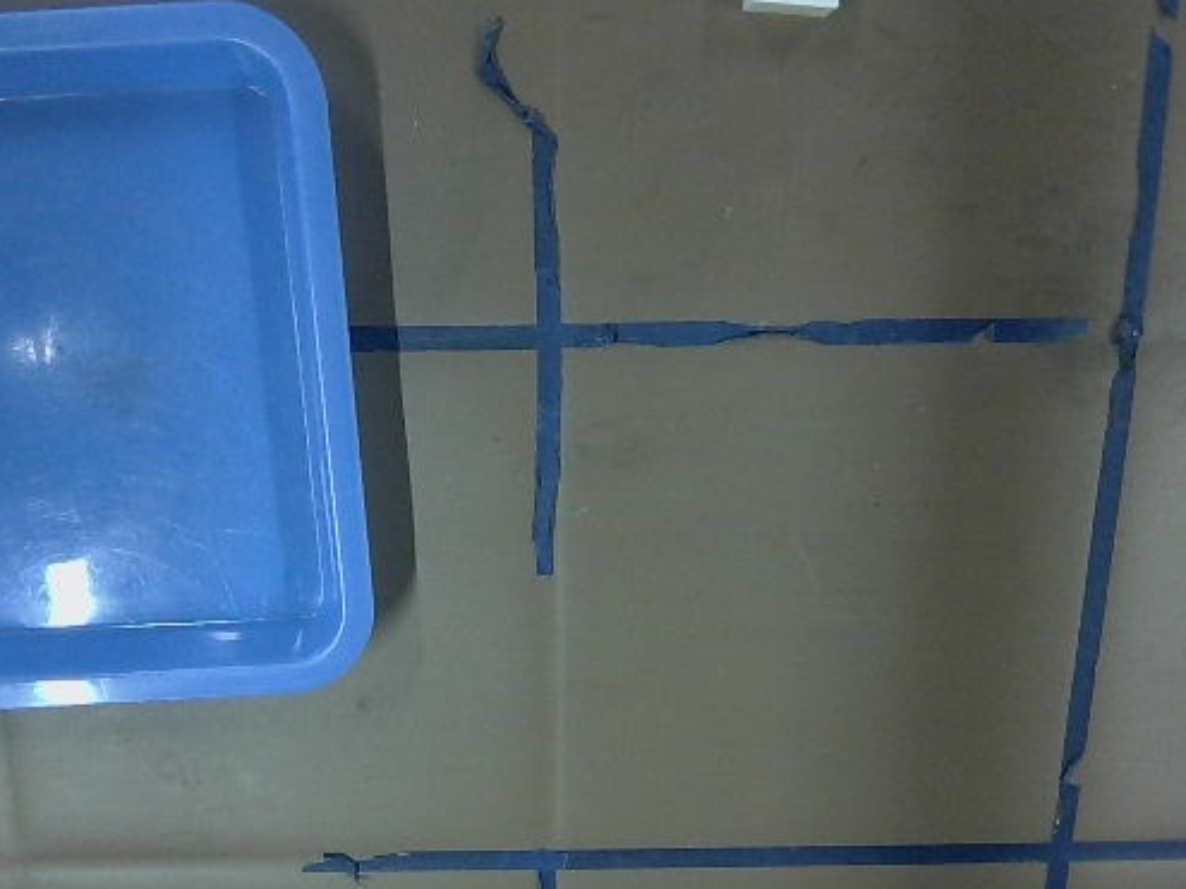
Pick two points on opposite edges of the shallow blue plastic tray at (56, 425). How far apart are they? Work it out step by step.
Real span ≈ 26.6 cm
Opposite edges: (28, 15), (66, 704)
Span in the image = sqrt((66 - 28)^2 + (704 - 15)^2) = 690 px
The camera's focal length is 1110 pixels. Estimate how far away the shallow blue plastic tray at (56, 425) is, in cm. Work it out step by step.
Depth = focal length * real span / span in the image = 1110 * 26.6 / 690 = 42.8 cm
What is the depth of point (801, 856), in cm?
51.5
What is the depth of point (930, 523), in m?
0.474
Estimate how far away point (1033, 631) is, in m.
0.487
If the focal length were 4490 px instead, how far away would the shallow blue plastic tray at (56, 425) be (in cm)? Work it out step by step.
Depth = focal length * real span / span in the image = 4490 * 26.6 / 690 = 173.1 cm
